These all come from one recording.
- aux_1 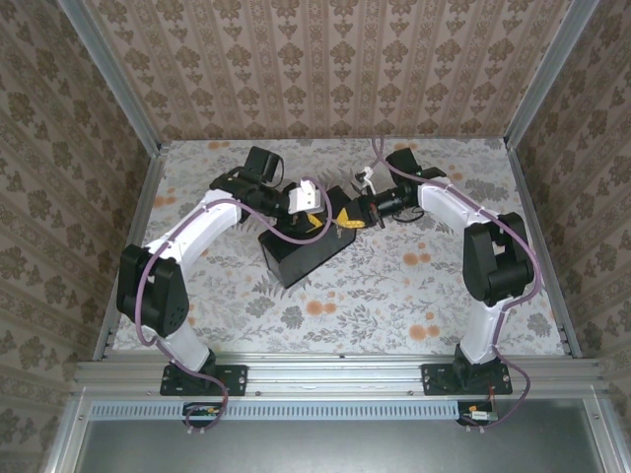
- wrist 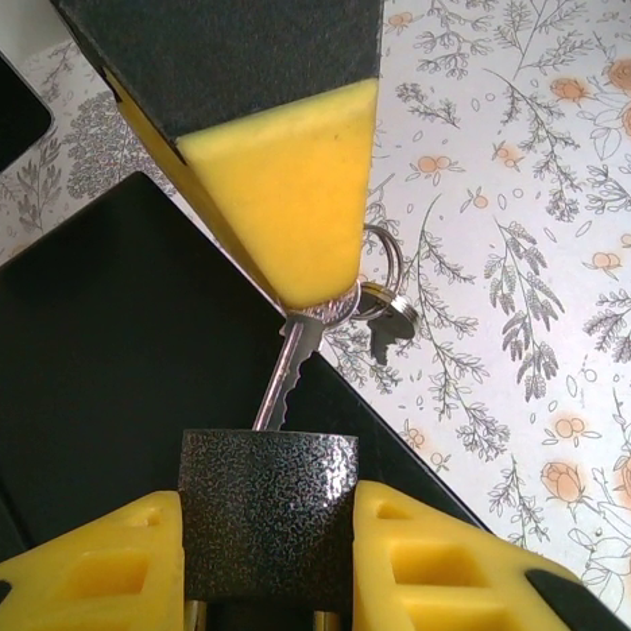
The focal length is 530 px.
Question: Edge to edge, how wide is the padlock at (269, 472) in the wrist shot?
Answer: Approx. 2.6cm

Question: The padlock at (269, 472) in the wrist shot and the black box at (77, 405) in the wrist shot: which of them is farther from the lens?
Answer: The black box

